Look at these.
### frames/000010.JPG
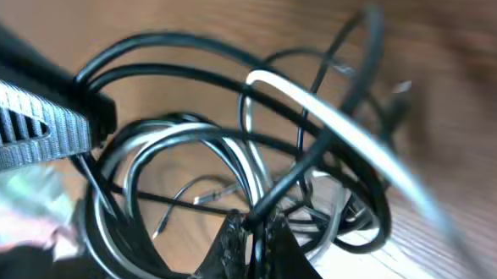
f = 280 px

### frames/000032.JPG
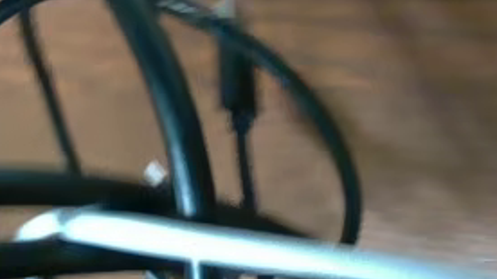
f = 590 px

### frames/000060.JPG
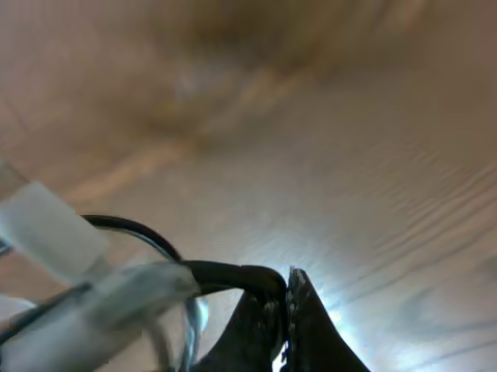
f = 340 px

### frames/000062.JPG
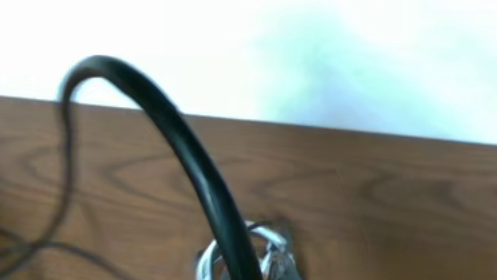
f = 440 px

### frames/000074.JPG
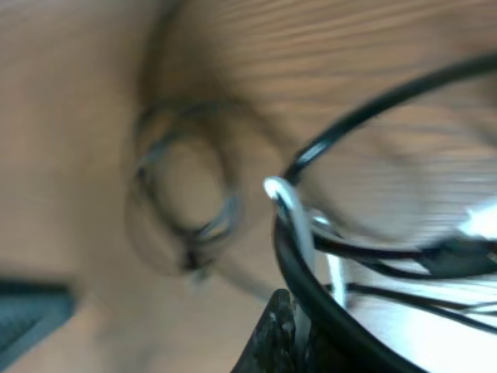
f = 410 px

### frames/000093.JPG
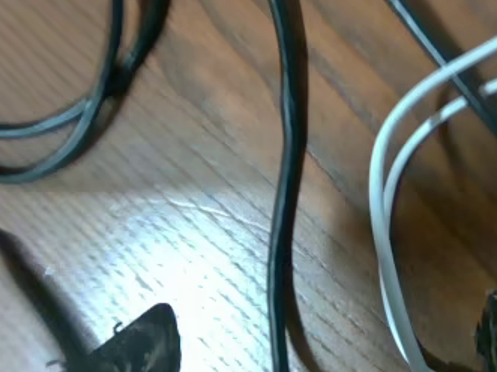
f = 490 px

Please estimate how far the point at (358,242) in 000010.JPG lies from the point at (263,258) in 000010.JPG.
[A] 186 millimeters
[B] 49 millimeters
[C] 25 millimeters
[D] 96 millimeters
[A]
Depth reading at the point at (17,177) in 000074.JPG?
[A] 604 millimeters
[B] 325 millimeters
[A]
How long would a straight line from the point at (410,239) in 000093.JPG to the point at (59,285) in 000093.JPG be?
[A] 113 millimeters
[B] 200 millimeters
[A]
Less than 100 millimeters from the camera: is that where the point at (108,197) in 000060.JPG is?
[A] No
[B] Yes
[A]
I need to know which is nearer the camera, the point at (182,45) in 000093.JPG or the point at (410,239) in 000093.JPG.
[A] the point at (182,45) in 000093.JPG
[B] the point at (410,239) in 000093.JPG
[B]
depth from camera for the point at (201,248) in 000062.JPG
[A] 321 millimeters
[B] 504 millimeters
[B]
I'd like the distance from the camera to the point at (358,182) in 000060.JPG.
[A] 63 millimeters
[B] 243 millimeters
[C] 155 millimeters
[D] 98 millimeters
[B]
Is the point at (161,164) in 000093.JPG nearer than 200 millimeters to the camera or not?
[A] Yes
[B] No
[A]
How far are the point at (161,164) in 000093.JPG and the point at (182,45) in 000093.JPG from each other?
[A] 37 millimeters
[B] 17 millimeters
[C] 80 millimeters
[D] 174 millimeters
[A]
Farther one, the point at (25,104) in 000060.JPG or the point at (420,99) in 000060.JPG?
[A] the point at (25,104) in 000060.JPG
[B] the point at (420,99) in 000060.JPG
[A]
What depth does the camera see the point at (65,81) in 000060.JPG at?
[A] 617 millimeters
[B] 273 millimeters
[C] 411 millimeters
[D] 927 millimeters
[B]
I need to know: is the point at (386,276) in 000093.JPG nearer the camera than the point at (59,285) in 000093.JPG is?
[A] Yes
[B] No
[A]
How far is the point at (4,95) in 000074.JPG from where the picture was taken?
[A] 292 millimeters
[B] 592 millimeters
[B]
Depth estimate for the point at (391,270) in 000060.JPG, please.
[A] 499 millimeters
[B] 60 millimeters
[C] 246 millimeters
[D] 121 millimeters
[C]
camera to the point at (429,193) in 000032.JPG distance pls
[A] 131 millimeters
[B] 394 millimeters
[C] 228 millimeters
[C]
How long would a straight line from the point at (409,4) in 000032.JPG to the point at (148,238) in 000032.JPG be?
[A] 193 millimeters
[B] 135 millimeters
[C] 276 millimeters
[A]
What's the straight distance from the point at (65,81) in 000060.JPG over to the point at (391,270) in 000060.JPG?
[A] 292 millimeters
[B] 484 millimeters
[A]
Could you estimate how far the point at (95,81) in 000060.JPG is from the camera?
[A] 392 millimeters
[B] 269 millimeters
[B]
